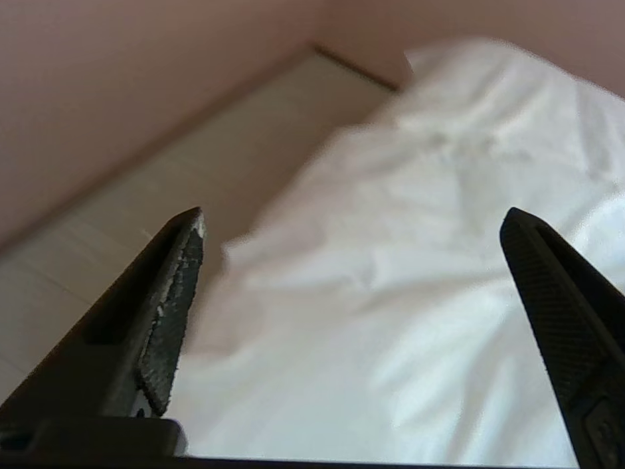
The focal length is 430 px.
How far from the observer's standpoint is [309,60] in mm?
2233

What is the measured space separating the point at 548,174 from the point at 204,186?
104.2 cm

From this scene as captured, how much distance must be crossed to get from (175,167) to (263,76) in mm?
722

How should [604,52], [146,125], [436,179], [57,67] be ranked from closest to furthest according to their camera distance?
[436,179]
[57,67]
[146,125]
[604,52]

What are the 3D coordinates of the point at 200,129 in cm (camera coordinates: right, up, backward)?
(-41.3, 38.5, -159.3)

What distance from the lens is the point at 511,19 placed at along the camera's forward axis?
6.438 ft

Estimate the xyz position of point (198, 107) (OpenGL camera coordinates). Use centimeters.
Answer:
(-40.3, 44.3, -152.6)

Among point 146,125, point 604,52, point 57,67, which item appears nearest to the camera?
point 57,67

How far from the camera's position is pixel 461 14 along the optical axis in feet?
6.664

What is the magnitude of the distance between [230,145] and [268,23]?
53.0 cm

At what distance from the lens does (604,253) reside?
552 millimetres

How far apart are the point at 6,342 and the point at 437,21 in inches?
83.71

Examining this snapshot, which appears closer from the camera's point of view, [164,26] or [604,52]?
[164,26]

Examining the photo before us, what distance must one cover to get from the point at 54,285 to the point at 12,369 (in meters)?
0.212

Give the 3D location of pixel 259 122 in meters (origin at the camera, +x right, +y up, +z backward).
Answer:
(-0.215, 0.447, -1.743)

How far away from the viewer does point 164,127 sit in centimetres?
139.1

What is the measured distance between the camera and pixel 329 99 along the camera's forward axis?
80.06 inches

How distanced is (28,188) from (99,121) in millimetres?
241

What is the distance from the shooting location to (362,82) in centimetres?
224.6

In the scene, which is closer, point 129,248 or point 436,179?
point 436,179

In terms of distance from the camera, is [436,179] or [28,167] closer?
[436,179]

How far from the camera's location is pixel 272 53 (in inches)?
74.09

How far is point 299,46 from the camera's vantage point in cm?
212.6
